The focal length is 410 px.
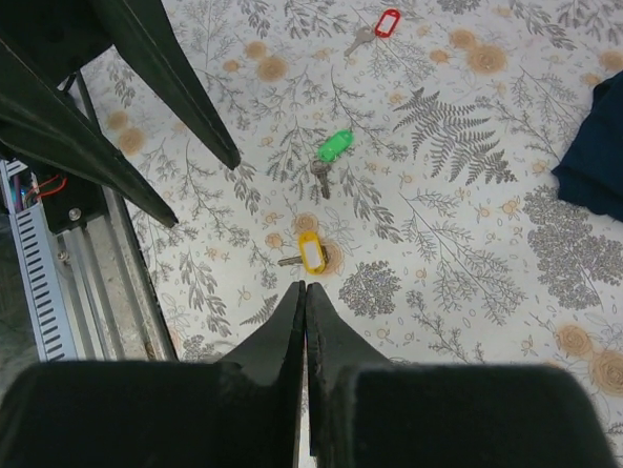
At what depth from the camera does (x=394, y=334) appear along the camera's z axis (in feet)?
1.32

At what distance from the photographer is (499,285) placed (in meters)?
0.41

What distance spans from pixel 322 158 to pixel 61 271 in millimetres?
325

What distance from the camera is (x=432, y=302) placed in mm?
408

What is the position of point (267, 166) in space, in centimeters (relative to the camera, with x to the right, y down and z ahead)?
(-5.1, -7.8, 48.1)

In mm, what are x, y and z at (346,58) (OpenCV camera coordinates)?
(44, -222, 521)

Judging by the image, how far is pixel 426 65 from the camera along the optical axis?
503 millimetres

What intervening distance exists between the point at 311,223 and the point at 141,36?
0.33 meters

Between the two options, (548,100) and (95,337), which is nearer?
(95,337)

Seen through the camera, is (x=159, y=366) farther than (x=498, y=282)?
No

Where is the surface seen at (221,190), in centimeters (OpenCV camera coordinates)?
(-10.5, -5.0, 47.8)

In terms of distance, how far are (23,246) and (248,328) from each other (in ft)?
0.97

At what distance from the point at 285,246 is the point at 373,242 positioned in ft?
0.31

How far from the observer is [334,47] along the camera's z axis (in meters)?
0.53

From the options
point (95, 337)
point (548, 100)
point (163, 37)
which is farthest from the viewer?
point (548, 100)

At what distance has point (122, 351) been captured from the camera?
428mm

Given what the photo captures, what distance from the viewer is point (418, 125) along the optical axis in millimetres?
476

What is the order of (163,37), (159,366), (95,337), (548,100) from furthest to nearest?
1. (548,100)
2. (95,337)
3. (163,37)
4. (159,366)

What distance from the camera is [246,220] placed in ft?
1.51

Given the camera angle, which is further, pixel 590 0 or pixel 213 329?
pixel 590 0

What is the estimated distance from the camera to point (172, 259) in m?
0.46

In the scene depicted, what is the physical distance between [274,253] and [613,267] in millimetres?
338

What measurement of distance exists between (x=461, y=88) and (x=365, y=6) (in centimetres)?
17.8
